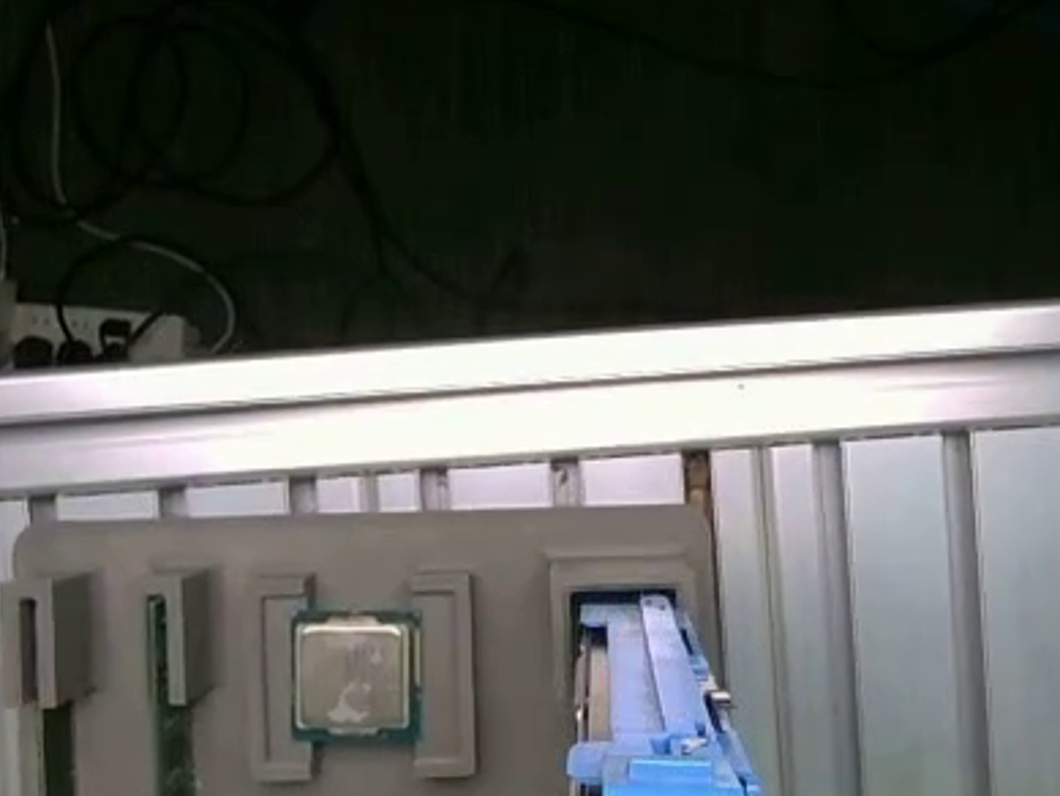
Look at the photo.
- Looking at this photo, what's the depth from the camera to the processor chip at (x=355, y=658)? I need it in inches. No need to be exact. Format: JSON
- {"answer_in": 12}
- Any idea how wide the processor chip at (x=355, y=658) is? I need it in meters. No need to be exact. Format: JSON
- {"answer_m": 0.04}
